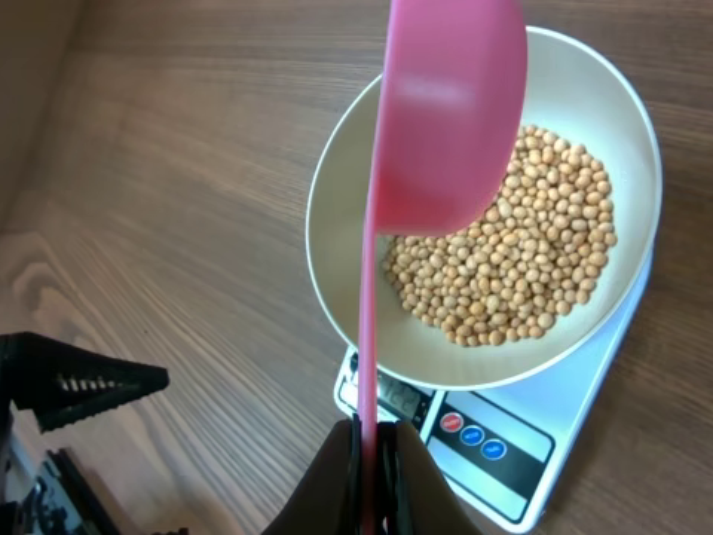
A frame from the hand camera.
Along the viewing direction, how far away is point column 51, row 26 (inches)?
It's 28.7 inches away.

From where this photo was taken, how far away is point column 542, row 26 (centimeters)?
I'd estimate 31.0 centimeters.

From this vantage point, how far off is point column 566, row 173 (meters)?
It's roughly 0.240 meters from the lens.

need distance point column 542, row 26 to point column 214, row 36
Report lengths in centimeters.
Estimated: 36.4 centimeters.

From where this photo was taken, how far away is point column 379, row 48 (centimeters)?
Maybe 38.8 centimeters.

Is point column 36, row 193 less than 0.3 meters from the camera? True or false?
false

